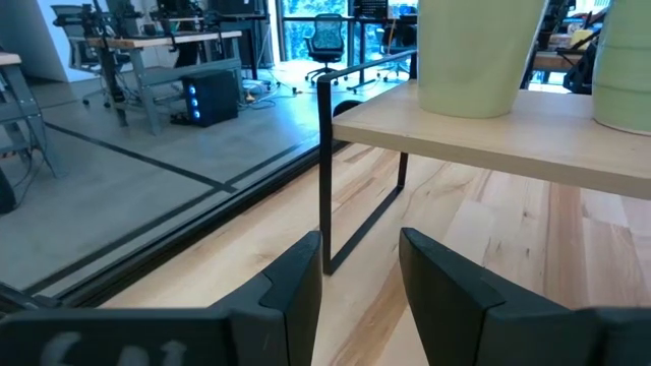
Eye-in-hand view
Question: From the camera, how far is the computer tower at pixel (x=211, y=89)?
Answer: 3165 mm

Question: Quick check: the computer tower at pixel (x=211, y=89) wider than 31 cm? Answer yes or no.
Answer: yes

